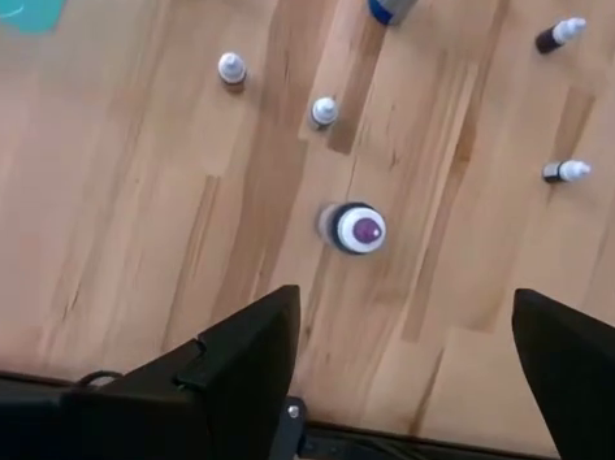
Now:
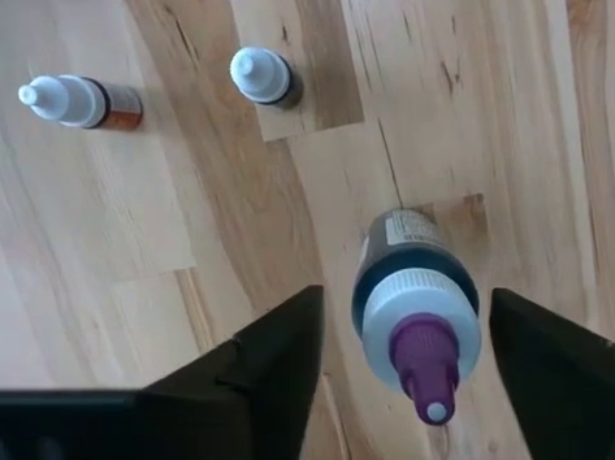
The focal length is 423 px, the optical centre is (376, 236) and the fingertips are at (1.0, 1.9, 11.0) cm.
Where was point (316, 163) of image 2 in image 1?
[317, 162]
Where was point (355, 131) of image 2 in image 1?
[342, 158]
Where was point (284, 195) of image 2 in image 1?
[292, 168]
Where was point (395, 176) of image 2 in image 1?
[349, 190]
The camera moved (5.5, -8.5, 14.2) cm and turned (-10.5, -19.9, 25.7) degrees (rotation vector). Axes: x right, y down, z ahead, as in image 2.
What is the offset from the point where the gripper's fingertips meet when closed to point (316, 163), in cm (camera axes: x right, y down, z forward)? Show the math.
In image 1: (317, 162)
Lens distortion: small
Corrected for the turn = (317, 162) rotated by (10.5, 19.9, -25.7) degrees = (416, 82)
Shift in x = 416 - 316 = 100 px
Pixels from centre = 416 - 376 = 40 px
Depth = (focal length * move right - pixels from centre * move ahead) / shift = (423 * 5.5 - 40 * 14.2) / 100 = (2326.5 - 568) / 100 = 1758.5 / 100 = 17.6 cm
Right of the camera = (x - centre x) * depth / focal length = (316 - 376) * 17.6 / 423 = -2.5 cm
Down from the camera = (y - centre y) * depth / focal length = (163 - 236) * 17.6 / 423 = -3.0 cm
From the fingertips = (right, down, depth) - fingertips = (-2.5, -3.0, 17.6) - (1.0, 1.9, 11.0) = (-3.5, -4.9, 6.6) cm
If I closed now, would that point be between the fingertips? no
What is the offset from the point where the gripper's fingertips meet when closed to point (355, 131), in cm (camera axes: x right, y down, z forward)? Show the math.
In image 1: (342, 158)
Lens distortion: small
Corrected for the turn = (342, 158) rotated by (10.5, 19.9, -25.7) degrees = (437, 64)
Shift in x = 437 - 355 = 82 px
Pixels from centre = 437 - 376 = 61 px
Depth = (focal length * move right - pixels from centre * move ahead) / shift = (423 * 5.5 - 61 * 14.2) / 82 = (2326.5 - 866.2) / 82 = 1460.3 / 82 = 17.8 cm
Right of the camera = (x - centre x) * depth / focal length = (355 - 376) * 17.8 / 423 = -0.9 cm
Down from the camera = (y - centre y) * depth / focal length = (131 - 236) * 17.8 / 423 = -4.4 cm
From the fingertips = (right, down, depth) - fingertips = (-0.9, -4.4, 17.8) - (1.0, 1.9, 11.0) = (-1.9, -6.3, 6.8) cm
If I closed now, would that point be between the fingertips? no
